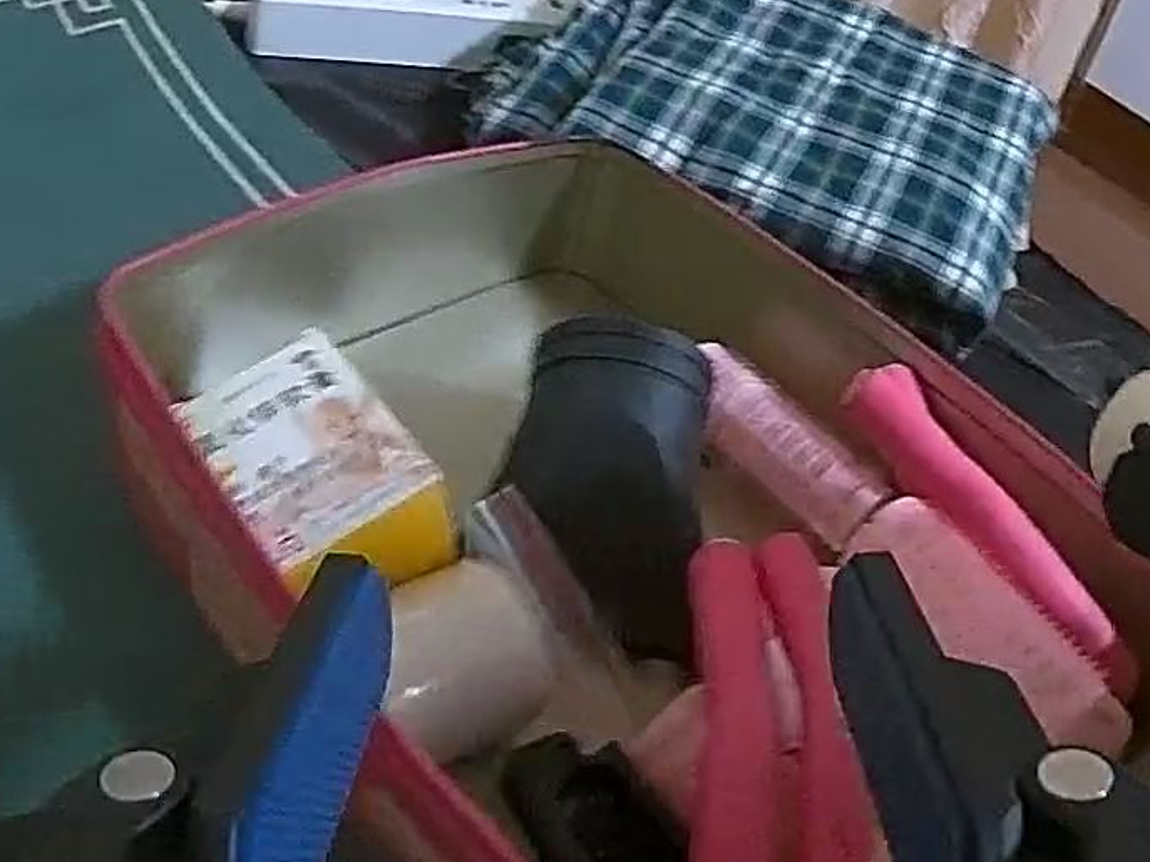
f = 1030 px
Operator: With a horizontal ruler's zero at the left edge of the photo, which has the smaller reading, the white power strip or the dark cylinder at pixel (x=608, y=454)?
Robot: The white power strip.
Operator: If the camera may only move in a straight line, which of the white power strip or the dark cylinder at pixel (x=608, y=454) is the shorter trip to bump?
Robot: The dark cylinder.
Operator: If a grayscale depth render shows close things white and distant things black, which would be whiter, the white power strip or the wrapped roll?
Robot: The wrapped roll.
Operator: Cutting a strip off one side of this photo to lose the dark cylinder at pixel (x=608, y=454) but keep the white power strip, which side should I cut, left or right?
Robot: Right.
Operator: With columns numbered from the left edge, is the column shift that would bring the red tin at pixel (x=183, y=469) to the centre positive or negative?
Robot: Positive.
